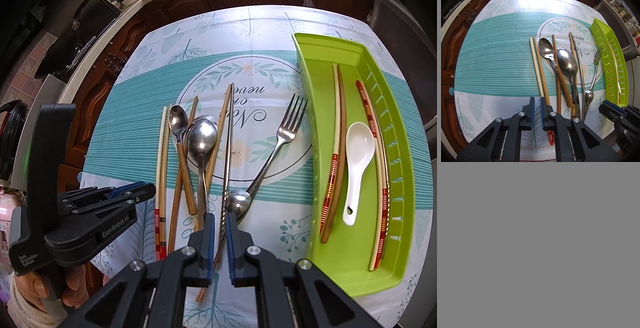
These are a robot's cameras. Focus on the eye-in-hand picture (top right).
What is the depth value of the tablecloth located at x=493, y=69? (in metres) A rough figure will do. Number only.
0.13
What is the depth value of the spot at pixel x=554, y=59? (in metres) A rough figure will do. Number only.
0.14
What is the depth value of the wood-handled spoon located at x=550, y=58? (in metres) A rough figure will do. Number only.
0.14
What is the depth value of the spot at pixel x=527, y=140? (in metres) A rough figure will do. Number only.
0.12
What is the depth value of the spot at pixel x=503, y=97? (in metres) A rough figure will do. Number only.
0.13
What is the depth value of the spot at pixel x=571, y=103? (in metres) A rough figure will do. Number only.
0.13
